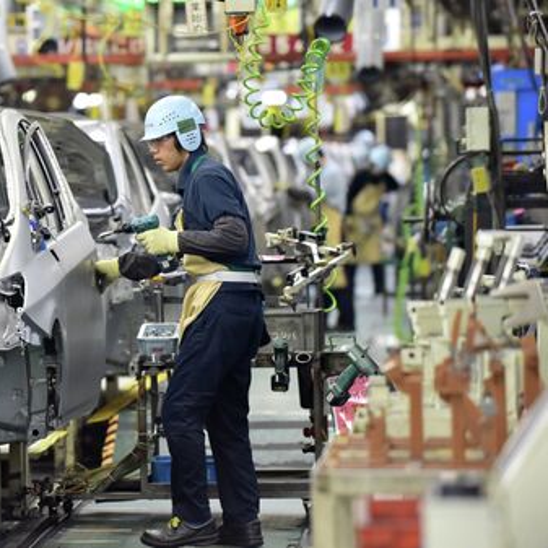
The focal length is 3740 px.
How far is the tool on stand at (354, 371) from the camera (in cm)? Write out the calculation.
Edges: (326, 401), (373, 358)
True size ≈ 25.4 cm
Size in the image = √((373 − 326)² + (401 − 358)²) = 64 px
Depth = focal length × true size / size in the image = 3740 × 25.4 / 64 = 1484.3 cm
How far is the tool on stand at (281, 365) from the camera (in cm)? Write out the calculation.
Edges: (282, 339), (280, 392)
True size ≈ 23.3 cm
Size in the image = √((282 − 280)² + (392 − 339)²) = 53 px
Depth = focal length × true size / size in the image = 3740 × 23.3 / 53 = 1644.2 cm
